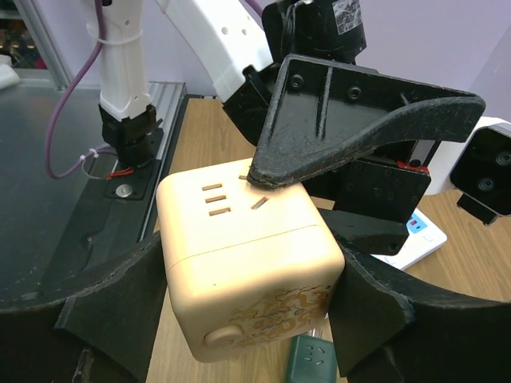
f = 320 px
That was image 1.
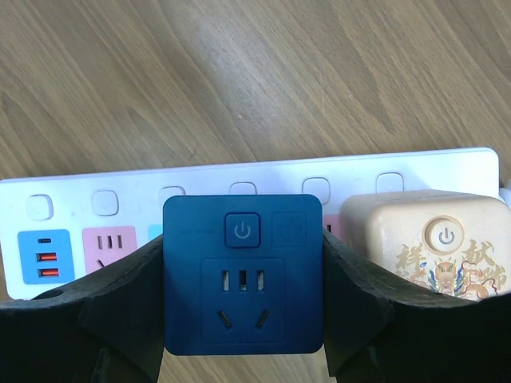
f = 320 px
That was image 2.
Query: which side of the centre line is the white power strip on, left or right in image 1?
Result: right
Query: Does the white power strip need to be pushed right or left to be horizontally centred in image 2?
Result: right
